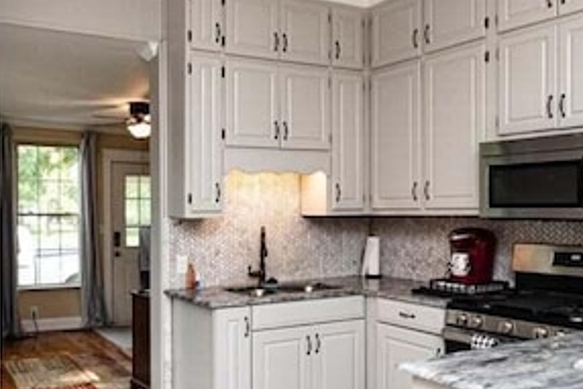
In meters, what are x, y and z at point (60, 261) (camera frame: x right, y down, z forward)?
(-2.72, 0.79, 7.52)

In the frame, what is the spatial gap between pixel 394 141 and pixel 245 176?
3.15ft

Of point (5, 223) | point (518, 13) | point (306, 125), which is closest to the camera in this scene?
point (518, 13)

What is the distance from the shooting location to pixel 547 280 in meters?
3.64

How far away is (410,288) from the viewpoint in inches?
162

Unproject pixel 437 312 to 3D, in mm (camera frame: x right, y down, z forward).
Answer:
(757, 628, 3568)

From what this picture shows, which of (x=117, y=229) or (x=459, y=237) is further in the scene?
(x=117, y=229)

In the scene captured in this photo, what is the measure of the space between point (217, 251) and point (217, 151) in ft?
2.37

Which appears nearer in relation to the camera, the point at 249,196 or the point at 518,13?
the point at 518,13

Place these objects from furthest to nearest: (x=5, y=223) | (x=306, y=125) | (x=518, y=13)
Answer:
(x=5, y=223) > (x=306, y=125) > (x=518, y=13)

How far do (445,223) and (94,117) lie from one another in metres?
4.28

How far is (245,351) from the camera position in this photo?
11.8 feet

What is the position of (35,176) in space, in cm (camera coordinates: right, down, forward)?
(-294, -21, 735)

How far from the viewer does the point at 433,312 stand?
3.60 metres

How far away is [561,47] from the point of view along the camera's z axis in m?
3.29

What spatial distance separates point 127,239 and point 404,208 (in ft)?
15.3

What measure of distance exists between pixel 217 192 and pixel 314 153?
2.43 ft

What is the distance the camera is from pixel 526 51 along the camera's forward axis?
3449 mm

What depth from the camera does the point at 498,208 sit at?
11.6 ft

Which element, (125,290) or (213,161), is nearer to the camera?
(213,161)

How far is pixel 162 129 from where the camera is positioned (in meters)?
3.99

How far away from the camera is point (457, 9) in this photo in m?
3.83

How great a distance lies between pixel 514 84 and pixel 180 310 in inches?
87.9
